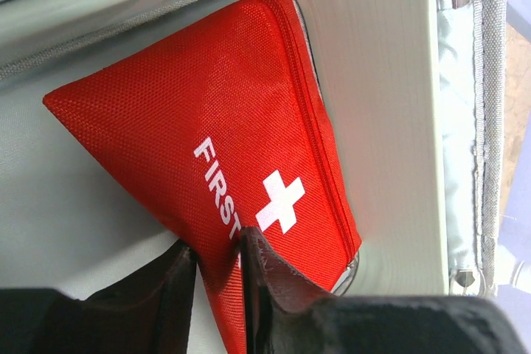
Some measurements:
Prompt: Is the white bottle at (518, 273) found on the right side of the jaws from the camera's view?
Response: yes

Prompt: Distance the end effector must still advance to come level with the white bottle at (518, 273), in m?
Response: about 0.060 metres

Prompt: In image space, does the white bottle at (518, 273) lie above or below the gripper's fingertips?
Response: below

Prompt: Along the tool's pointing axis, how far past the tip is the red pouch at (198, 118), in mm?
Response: about 22 millimetres

